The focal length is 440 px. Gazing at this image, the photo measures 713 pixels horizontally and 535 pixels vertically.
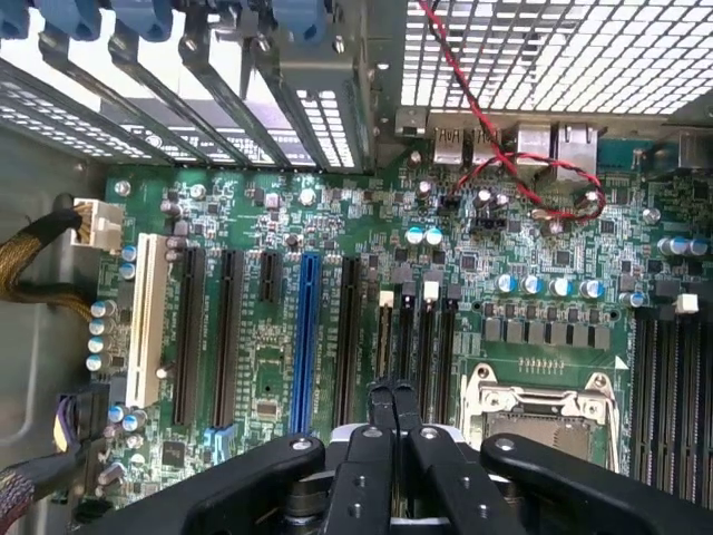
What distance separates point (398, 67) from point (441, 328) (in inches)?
4.73

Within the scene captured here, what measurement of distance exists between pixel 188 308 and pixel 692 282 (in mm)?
244

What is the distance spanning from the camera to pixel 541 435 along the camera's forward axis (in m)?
0.210

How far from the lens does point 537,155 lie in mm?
188

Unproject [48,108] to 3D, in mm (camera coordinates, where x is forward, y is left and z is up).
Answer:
(158, 112, 59)

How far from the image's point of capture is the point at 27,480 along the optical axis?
0.518 feet

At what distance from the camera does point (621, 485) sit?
3.31 inches

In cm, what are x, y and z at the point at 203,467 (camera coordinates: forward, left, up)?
(22.5, 7.9, -10.1)

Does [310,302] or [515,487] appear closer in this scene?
[515,487]

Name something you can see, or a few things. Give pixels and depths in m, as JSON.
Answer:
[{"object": "metal-framed processor socket", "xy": [541, 405], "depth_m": 0.212}]

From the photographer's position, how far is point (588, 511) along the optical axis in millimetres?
84

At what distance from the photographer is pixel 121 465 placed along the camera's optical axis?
0.747ft

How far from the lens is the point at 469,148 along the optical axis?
0.695 ft

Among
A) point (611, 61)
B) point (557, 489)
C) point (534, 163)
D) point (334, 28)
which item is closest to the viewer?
point (557, 489)

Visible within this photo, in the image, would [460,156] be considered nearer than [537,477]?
No

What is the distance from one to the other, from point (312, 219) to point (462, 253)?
7.8 centimetres

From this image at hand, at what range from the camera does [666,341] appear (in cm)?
20.4

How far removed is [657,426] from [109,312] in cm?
27.7
